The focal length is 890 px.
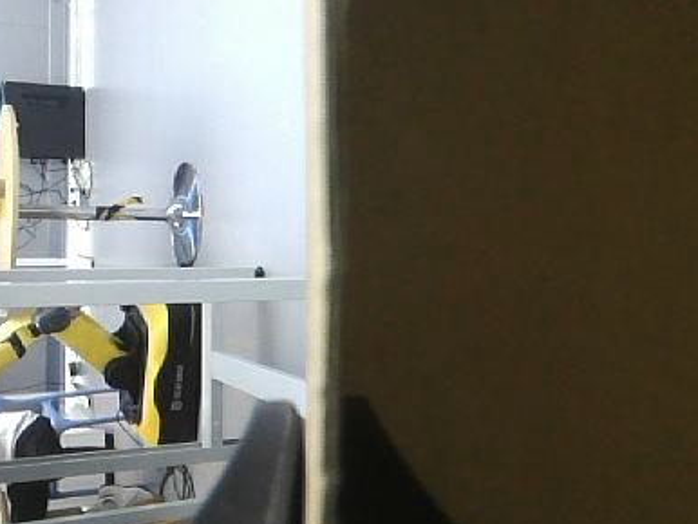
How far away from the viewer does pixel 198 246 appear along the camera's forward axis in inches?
146.75

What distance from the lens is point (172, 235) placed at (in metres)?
3.996

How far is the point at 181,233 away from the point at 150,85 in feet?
3.036

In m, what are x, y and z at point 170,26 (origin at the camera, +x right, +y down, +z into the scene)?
(-0.822, -1.092, 4.066)

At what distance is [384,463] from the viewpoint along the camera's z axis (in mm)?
97

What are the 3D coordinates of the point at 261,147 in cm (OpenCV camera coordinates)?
(-30.9, -40.5, 311.7)

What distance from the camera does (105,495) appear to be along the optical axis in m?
4.591

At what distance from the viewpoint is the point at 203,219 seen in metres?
3.661

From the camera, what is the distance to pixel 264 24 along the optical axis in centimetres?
310.5

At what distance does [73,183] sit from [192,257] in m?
2.474

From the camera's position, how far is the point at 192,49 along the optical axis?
12.469ft

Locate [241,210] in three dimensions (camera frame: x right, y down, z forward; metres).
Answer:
(-0.400, -0.192, 3.295)

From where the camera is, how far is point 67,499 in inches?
178.76

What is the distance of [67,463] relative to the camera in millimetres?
3196

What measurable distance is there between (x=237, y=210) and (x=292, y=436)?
10.696 ft
